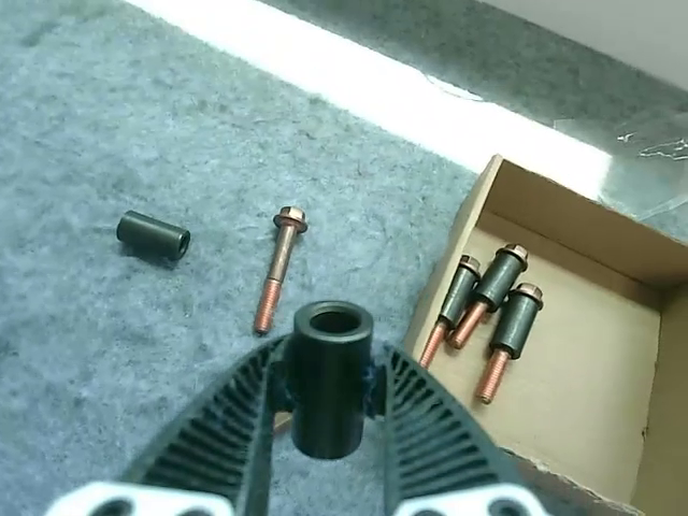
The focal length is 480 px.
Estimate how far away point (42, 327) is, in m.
0.249
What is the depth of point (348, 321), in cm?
11.9
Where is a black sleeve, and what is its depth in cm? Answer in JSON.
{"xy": [334, 403], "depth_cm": 11.2}
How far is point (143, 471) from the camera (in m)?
0.077
